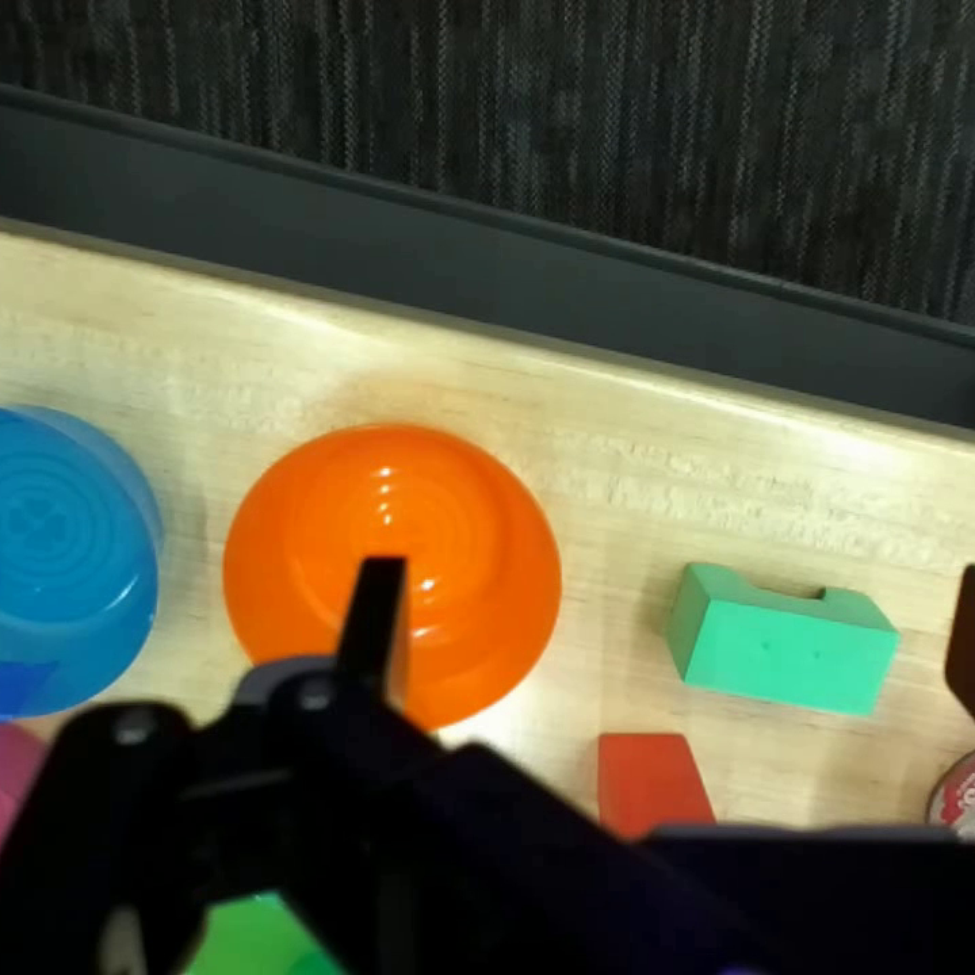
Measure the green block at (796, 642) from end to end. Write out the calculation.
Real span ≈ 8.3 cm
Opposite edges: (669, 619), (890, 660)
Span in the image = sqrt((890 - 669)^2 + (660 - 619)^2) = 225 px
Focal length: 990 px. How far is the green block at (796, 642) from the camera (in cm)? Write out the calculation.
Depth = focal length * real span / span in the image = 990 * 8.3 / 225 = 36.5 cm
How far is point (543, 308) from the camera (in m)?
1.421
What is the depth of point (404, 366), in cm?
37.7
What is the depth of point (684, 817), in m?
0.369
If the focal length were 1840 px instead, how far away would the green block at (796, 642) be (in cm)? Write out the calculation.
Depth = focal length * real span / span in the image = 1840 * 8.3 / 225 = 67.9 cm
